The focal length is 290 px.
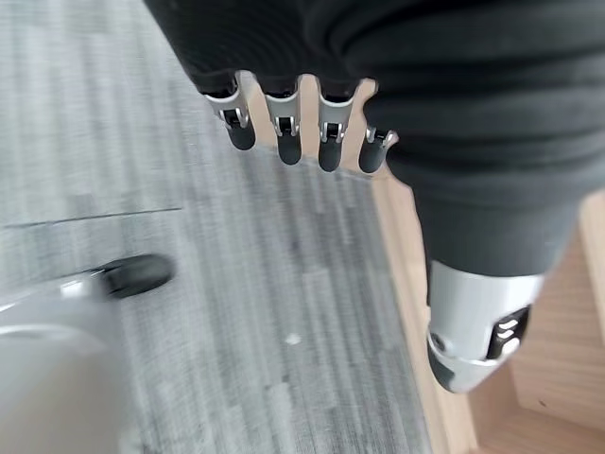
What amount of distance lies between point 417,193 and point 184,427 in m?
0.633

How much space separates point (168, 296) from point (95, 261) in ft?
0.427

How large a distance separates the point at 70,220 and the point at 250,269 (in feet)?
1.048

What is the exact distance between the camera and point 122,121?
1.803 ft

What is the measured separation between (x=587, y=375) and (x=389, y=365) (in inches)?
18.92

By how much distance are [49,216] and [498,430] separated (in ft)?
3.793

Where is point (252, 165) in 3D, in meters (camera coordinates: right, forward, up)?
(-0.125, 0.661, 0.176)

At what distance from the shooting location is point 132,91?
56.4 centimetres

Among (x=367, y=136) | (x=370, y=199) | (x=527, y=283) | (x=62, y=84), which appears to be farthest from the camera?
(x=370, y=199)

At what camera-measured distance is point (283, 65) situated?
7.5 centimetres

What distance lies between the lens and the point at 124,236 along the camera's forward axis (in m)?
0.528

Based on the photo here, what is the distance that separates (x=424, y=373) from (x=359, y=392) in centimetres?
19.1

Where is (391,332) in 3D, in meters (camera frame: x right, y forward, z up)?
(0.222, 0.793, -0.239)

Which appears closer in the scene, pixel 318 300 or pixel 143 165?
pixel 143 165

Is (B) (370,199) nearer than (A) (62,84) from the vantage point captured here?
No

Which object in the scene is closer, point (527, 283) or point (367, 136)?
point (527, 283)

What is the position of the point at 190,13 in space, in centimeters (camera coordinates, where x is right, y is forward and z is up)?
(-2.5, 6.3, 4.9)

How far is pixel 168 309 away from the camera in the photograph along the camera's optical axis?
54.7cm

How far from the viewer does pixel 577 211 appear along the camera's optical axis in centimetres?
5.5

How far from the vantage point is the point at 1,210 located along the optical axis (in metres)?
0.454

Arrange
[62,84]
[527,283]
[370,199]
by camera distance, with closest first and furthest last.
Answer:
1. [527,283]
2. [62,84]
3. [370,199]

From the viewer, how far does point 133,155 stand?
1.808ft

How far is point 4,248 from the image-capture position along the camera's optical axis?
450mm
